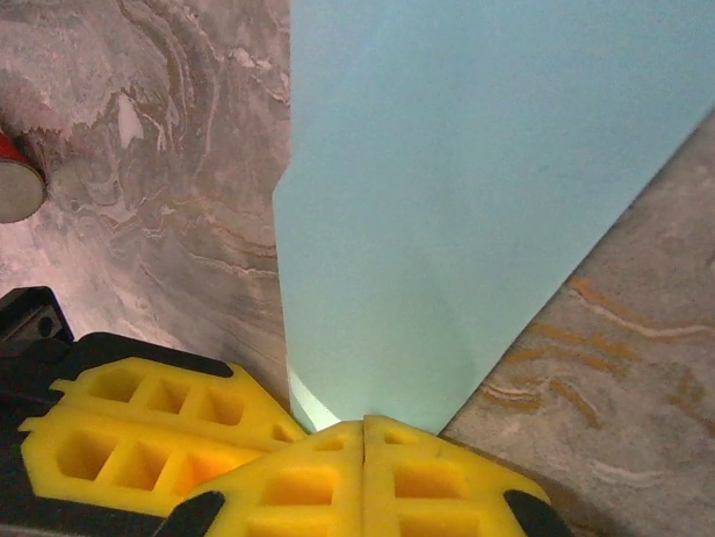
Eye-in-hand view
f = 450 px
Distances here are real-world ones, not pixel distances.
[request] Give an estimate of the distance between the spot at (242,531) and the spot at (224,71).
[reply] 9.9 centimetres.
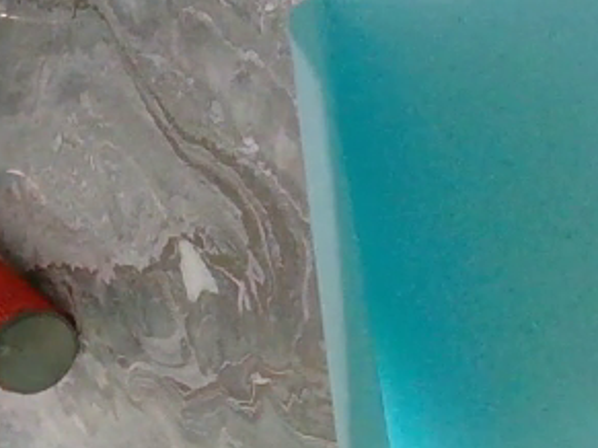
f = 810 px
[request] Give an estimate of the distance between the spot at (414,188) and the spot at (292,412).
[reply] 9.5 centimetres.
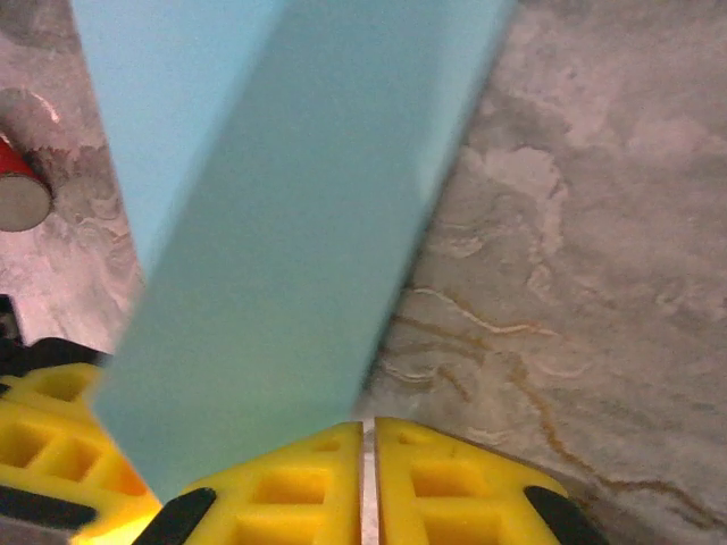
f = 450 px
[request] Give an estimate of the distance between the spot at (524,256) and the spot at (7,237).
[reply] 51.3 centimetres.
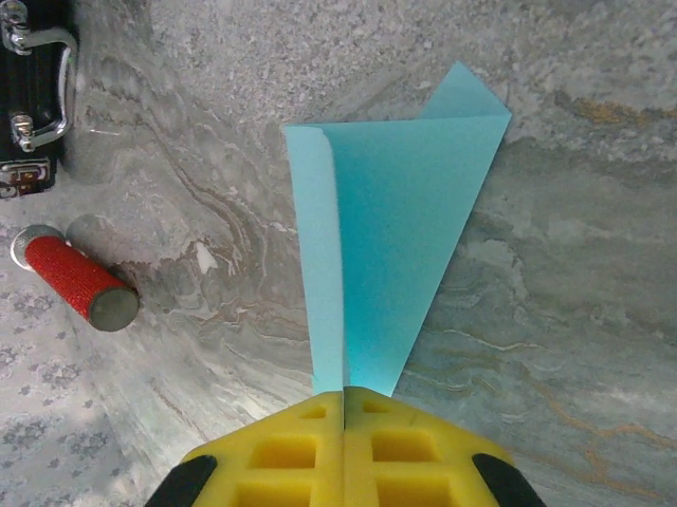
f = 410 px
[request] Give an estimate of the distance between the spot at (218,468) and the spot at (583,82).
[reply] 9.7 centimetres.
